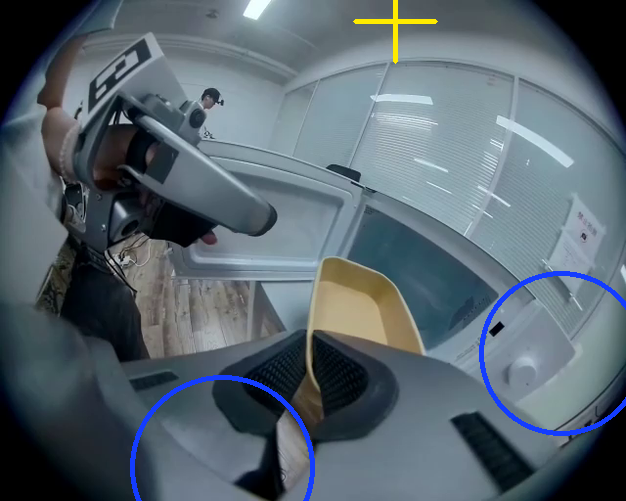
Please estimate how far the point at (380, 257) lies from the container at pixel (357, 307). The container at pixel (357, 307) lies at a distance from the point at (380, 257) of about 341 mm.
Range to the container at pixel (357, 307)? Looking through the camera, the container at pixel (357, 307) is about 178 mm away.
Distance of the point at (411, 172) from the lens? From the viewpoint of this photo, the point at (411, 172) is 832 mm away.
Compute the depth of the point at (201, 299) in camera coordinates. Along the camera's viewing axis, the point at (201, 299) is 930 mm out.
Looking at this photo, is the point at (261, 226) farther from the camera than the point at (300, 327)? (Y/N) N
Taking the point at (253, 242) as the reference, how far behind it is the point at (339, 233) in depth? The difference in camera distance, the point at (339, 233) minus the point at (253, 242), is 51 mm.
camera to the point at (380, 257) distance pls From the lens, the point at (380, 257) is about 469 mm away.
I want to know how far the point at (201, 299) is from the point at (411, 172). The Euclidean distance from the point at (201, 299) to the point at (411, 172) measures 1779 mm.
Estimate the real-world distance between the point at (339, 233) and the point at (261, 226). distance from the point at (339, 233) to the point at (261, 226) is roughly 246 mm
